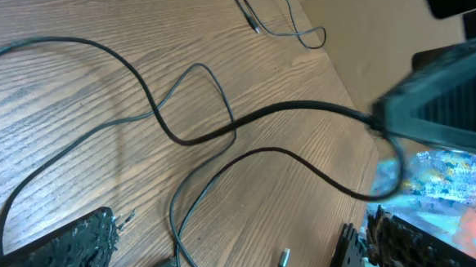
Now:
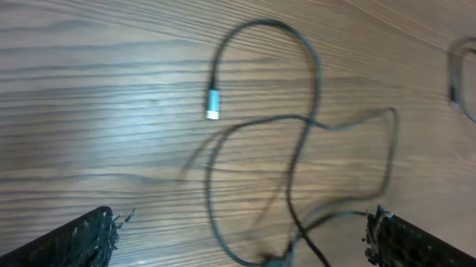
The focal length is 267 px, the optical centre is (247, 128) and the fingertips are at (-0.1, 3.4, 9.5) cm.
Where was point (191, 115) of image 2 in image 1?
out of view
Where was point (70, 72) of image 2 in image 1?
out of view
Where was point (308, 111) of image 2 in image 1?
[114, 112]
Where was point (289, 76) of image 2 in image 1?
[68, 92]
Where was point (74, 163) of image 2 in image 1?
out of view
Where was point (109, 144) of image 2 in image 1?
out of view
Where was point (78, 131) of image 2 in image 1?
out of view
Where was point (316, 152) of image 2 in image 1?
[149, 142]
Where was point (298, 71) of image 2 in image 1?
[74, 82]
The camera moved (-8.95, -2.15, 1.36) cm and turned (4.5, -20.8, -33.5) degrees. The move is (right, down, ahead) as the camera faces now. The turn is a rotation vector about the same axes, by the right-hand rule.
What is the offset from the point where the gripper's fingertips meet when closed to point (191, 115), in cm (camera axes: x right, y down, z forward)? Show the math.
Match in image 1: out of view, so can't triangulate
Depth by eye ≈ 25.6 cm
Right of the camera = (x - centre x) × depth / focal length = (191 - 247) × 25.6 / 267 = -5.4 cm
Down from the camera = (y - centre y) × depth / focal length = (115 - 128) × 25.6 / 267 = -1.2 cm
From the fingertips = (right, down, depth) - fingertips = (-5.4, -1.2, 25.6) - (-0.1, 3.4, 9.5) = (-5.3, -4.6, 16.1) cm
Is that point where the fingertips would close? no
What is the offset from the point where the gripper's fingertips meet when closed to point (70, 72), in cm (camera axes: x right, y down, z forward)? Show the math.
Match in image 1: out of view, so can't triangulate
Depth by eye ≈ 20.7 cm
Right of the camera = (x - centre x) × depth / focal length = (70 - 247) × 20.7 / 267 = -13.7 cm
Down from the camera = (y - centre y) × depth / focal length = (72 - 128) × 20.7 / 267 = -4.3 cm
From the fingertips = (right, down, depth) - fingertips = (-13.7, -4.3, 20.7) - (-0.1, 3.4, 9.5) = (-13.6, -7.7, 11.2) cm
Is that point where the fingertips would close? no
